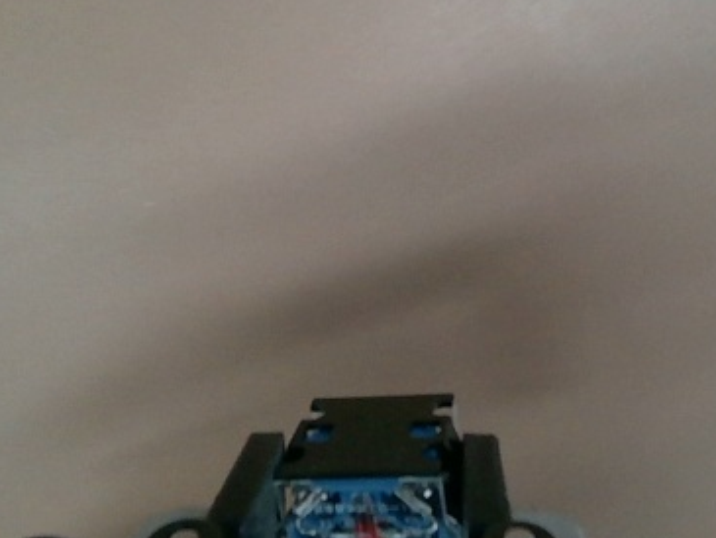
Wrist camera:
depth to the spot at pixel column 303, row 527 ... 153 millimeters
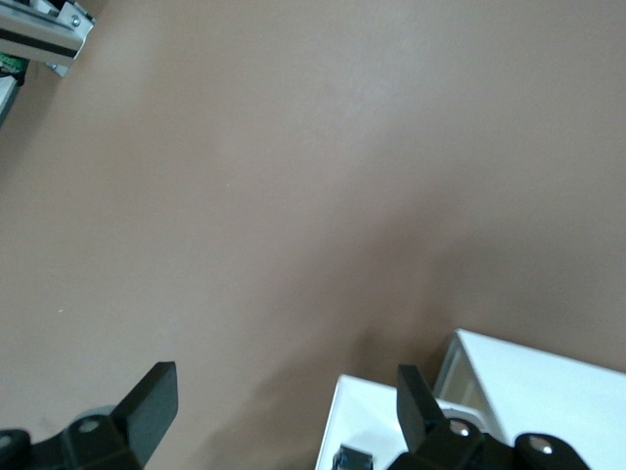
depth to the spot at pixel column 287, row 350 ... 514 millimeters
